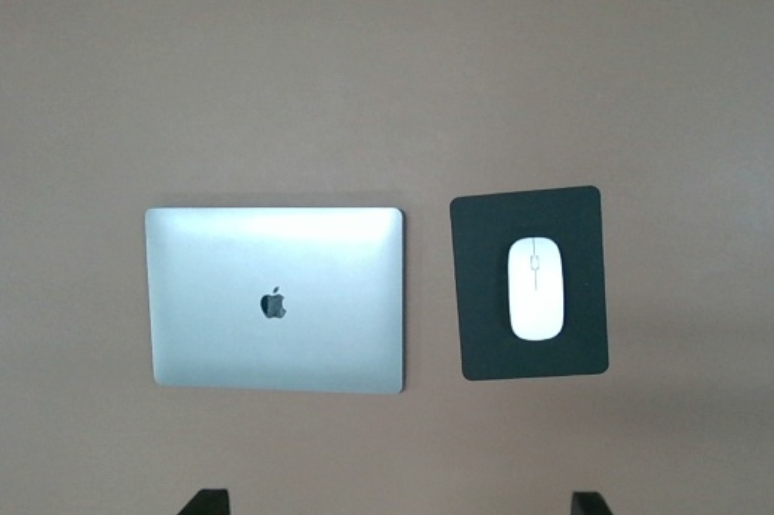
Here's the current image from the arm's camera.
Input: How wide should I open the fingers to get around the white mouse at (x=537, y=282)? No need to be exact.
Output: About 59mm.
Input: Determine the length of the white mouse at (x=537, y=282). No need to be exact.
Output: About 112mm.
